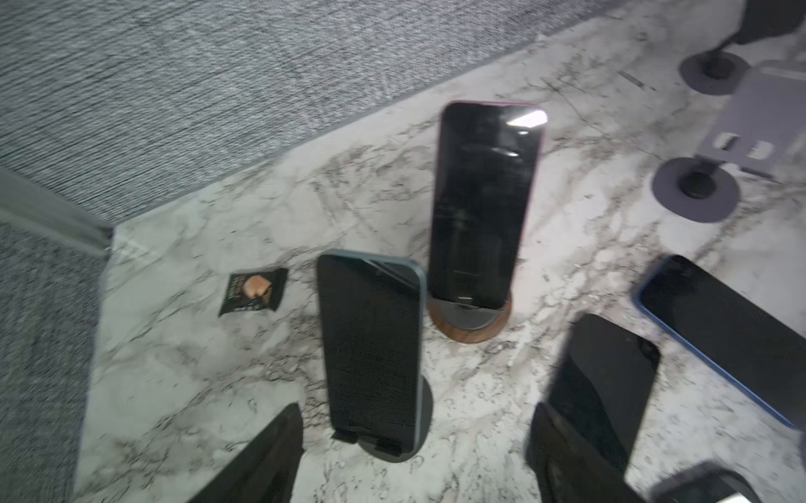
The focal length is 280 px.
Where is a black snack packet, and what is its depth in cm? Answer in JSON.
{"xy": [253, 289], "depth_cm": 33.4}
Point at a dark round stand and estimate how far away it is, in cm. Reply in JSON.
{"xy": [695, 189], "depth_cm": 31.2}
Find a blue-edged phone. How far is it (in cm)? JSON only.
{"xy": [370, 287], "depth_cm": 16.9}
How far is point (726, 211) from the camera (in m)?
0.302
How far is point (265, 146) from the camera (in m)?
0.468
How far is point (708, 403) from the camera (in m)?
0.242
